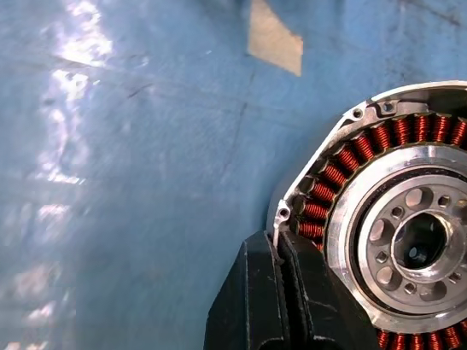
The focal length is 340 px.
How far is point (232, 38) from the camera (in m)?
0.12
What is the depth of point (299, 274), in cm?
7.3
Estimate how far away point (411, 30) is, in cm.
16.1
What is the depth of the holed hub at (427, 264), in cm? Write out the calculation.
Actual span ≈ 4.6 cm
Edge pixels: (427, 175), (427, 313)
Apparent span = 313 - 175 = 138 px
Distance = focal length × actual span / apparent span = 340 × 4.6 / 138 = 11.3 cm
